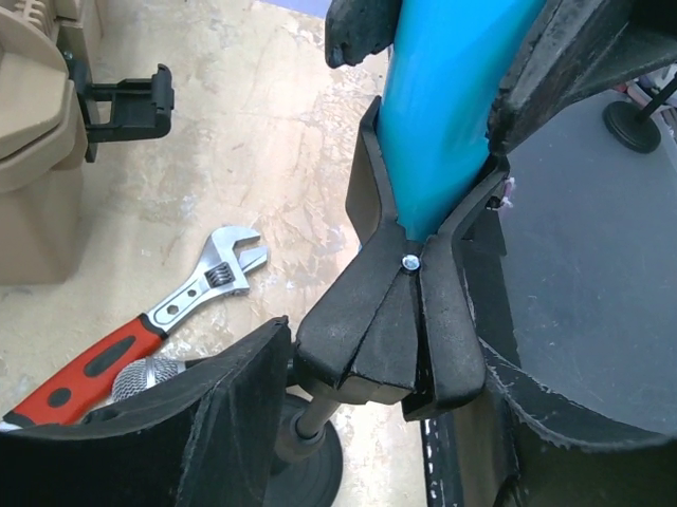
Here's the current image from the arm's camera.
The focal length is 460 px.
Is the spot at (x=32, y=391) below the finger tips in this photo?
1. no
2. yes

2

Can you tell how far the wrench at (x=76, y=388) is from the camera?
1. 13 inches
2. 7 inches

1

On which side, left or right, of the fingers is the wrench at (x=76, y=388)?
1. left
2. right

1

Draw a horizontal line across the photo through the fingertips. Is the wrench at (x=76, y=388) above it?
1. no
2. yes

1

